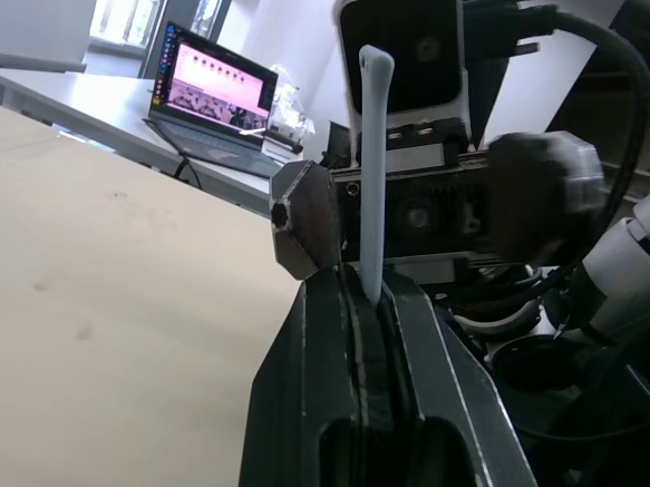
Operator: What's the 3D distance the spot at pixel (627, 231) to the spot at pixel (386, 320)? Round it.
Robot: 28 cm
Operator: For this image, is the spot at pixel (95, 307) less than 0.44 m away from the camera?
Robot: Yep
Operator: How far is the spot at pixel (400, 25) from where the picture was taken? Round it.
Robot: 15 cm
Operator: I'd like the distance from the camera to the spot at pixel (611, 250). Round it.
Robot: 28 cm
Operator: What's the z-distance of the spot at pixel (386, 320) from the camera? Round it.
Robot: 7 cm
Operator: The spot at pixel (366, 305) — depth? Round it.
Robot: 7 cm
